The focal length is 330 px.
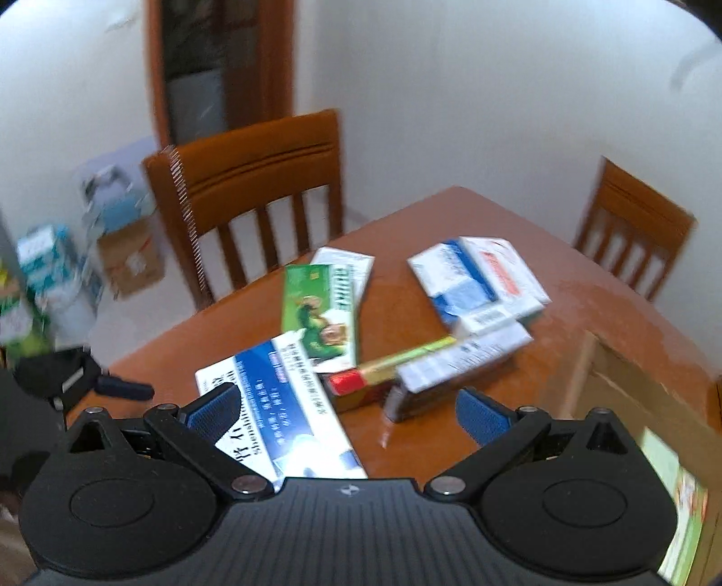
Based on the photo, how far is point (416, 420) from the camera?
0.304 metres

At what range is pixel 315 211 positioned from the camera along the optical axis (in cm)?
195.7

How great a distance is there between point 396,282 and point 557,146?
957mm

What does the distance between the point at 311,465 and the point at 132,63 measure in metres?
1.638

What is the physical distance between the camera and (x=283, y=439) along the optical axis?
23.7 cm

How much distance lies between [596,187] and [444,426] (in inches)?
38.85

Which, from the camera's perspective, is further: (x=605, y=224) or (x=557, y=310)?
(x=605, y=224)

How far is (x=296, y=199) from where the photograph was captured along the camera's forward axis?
65.6 centimetres

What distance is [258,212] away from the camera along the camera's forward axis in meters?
0.610

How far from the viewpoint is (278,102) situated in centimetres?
166.6

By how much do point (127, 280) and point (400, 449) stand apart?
5.069 feet

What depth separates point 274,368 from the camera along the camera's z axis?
0.894ft

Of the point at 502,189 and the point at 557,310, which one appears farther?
the point at 502,189

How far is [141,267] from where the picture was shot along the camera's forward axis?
136.0 centimetres

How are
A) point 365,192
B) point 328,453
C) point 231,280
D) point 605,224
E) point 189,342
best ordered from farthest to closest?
1. point 365,192
2. point 605,224
3. point 231,280
4. point 189,342
5. point 328,453

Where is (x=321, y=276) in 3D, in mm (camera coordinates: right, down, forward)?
(-31, -36, 364)

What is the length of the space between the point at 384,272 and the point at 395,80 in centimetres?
125.4

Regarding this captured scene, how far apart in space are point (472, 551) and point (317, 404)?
0.222 m

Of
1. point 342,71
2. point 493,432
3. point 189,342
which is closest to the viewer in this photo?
point 493,432

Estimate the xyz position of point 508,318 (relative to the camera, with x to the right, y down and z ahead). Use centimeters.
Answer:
(16.3, 0.9, 31.9)

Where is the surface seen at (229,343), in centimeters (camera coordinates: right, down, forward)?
(-13.2, 3.7, 35.2)

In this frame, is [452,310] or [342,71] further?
[342,71]

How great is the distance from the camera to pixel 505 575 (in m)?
0.033
